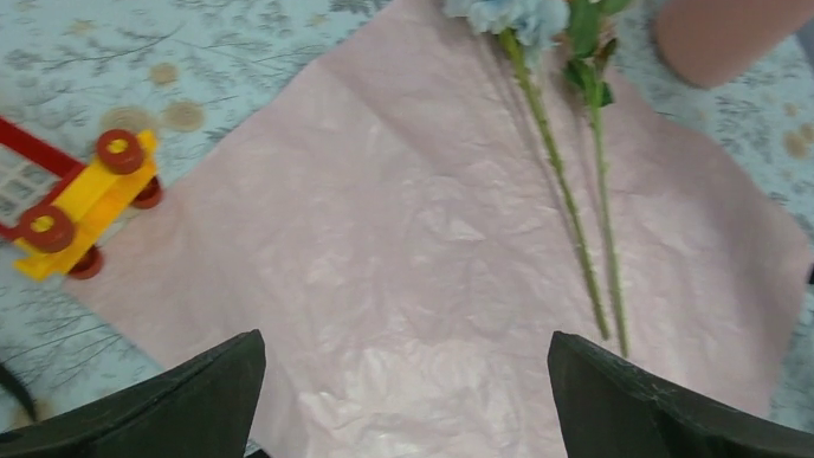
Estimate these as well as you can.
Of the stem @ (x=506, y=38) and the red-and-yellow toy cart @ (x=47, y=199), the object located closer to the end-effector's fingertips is the red-and-yellow toy cart.
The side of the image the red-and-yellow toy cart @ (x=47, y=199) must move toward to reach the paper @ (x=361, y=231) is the right.
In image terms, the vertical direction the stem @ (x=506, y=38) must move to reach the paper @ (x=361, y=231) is down.
